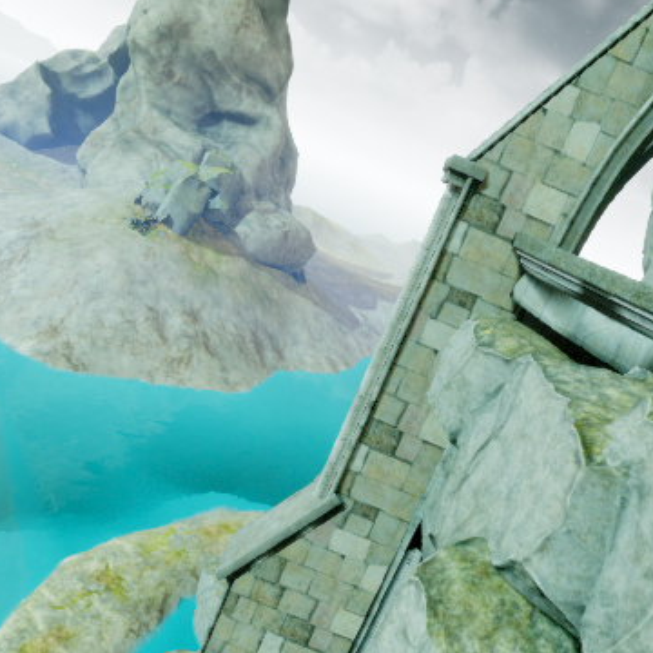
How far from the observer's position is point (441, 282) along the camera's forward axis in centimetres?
737

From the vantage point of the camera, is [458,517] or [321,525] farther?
[321,525]

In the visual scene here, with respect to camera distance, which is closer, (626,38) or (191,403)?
(626,38)

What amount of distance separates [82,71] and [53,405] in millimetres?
44698

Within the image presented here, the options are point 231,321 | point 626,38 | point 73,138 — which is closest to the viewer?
point 626,38

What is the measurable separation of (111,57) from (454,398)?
201 ft

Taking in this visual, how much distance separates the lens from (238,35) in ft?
153

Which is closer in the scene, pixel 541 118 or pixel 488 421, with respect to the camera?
pixel 488 421

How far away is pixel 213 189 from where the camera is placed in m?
42.9

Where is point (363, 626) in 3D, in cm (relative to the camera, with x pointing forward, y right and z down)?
(870, 57, 432)

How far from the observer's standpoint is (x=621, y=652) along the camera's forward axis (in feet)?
9.62

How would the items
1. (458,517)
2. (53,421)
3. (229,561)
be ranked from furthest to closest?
(53,421)
(229,561)
(458,517)

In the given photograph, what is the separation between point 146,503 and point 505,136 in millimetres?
24382

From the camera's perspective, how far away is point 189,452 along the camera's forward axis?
3285 cm

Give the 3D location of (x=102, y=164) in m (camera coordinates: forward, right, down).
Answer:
(42.95, -16.19, -11.98)

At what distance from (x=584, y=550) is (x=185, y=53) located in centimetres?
5016

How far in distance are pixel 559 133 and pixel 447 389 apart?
11.8 ft

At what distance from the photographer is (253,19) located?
46.9 meters

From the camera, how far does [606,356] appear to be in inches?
206

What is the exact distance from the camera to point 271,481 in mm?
34956

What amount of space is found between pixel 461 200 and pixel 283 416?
103 ft

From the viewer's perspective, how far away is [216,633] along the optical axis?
9042 mm

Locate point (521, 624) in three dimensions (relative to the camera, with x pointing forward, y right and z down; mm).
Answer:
(3482, 1166, 1756)
